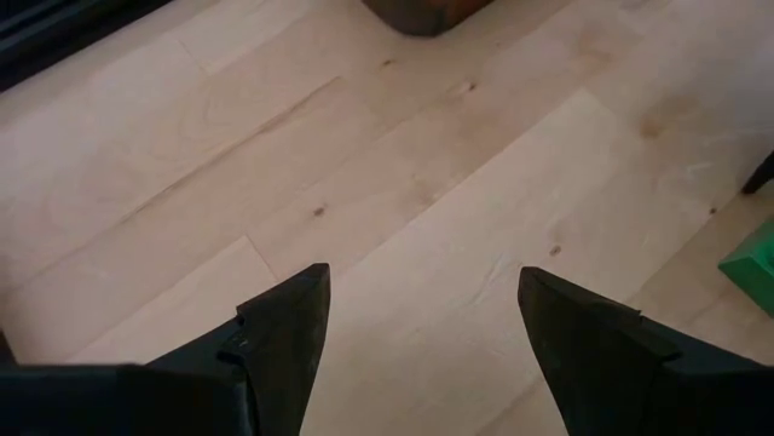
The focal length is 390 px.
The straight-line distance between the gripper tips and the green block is 6.6 inches.
